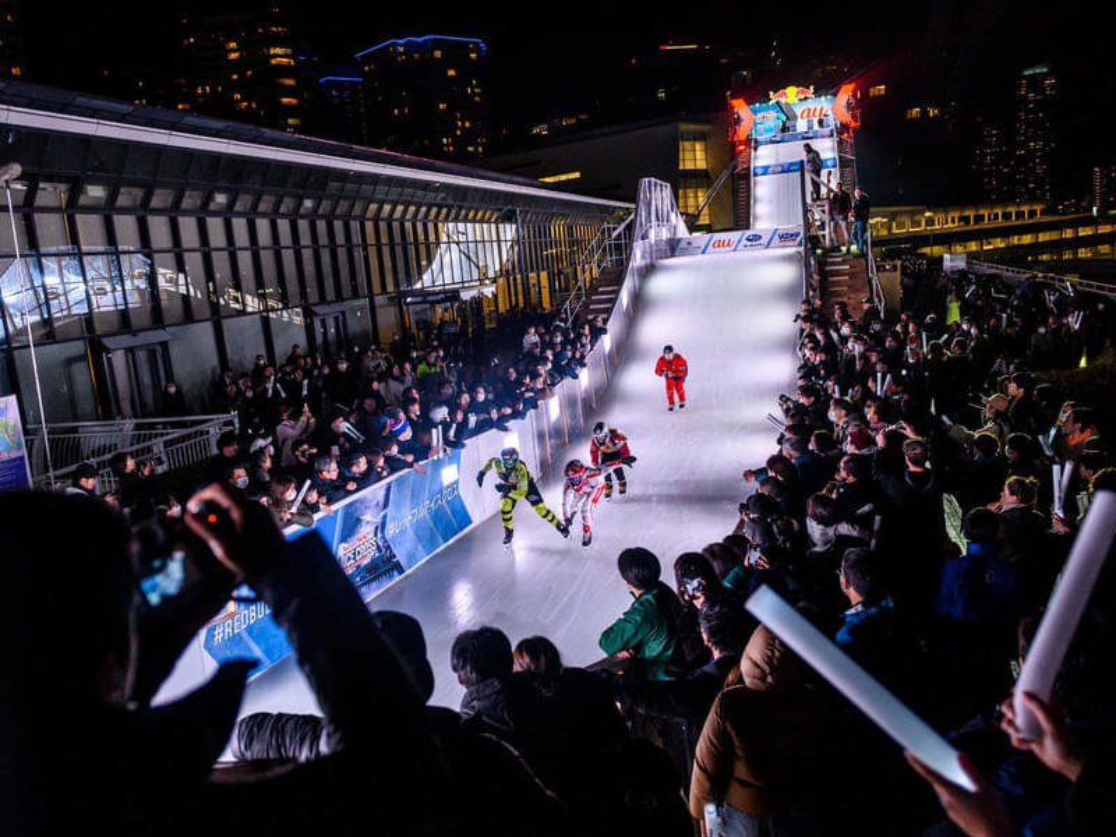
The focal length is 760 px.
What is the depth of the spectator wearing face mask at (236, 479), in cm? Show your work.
Edges: (238, 461), (238, 495)
True size ≈ 32.6 cm
Size in the image = 495 - 461 = 34 px
Distance from the camera = focal length × true size / size in the image = 760 × 32.6 / 34 = 728.7 cm
